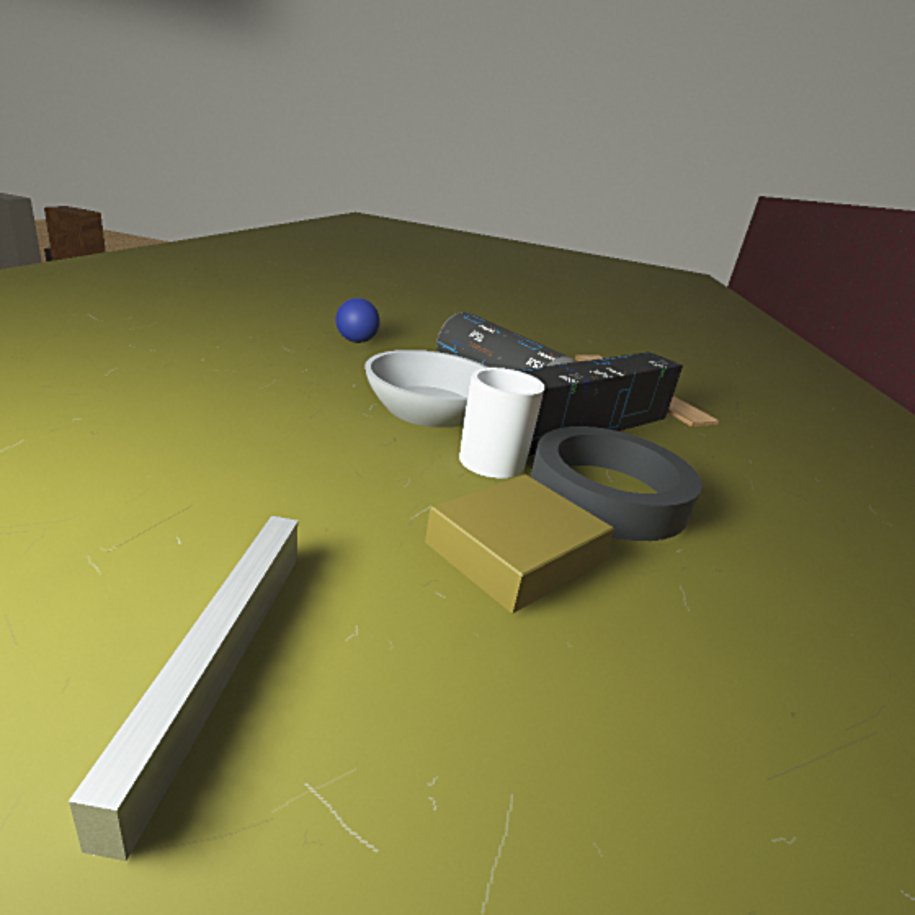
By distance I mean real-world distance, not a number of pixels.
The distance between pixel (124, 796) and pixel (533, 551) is 173 mm.
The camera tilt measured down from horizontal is 27 degrees.
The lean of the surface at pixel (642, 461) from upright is 0 degrees.
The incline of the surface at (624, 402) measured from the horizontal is 90 degrees.
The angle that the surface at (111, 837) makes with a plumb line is 0 degrees.
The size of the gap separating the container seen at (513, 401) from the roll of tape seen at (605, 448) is 5 mm.
